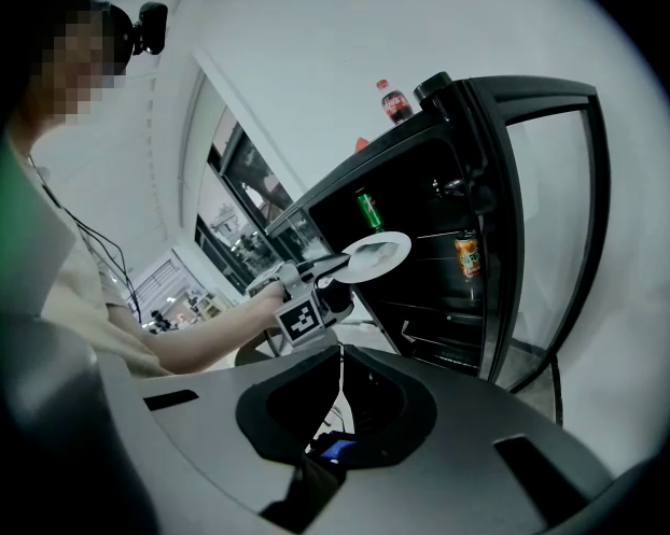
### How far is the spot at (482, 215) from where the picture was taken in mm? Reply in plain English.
Around 143 mm.

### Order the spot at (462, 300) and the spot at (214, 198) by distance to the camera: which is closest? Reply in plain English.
The spot at (462, 300) is nearer.

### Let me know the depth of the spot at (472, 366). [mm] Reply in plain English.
Approximately 563 mm.

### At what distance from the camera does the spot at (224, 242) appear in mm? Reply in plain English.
Roughly 2447 mm.

